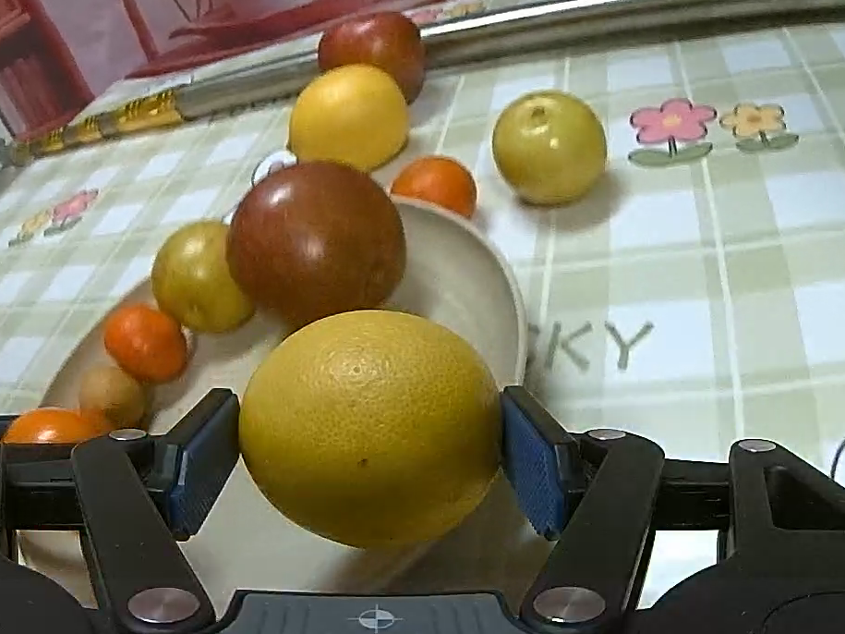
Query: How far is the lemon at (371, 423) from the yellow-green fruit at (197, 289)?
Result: 16.5 cm
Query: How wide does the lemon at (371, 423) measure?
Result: 5.1 cm
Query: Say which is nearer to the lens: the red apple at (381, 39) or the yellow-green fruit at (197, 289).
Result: the yellow-green fruit
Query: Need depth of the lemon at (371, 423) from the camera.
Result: 12.0 cm
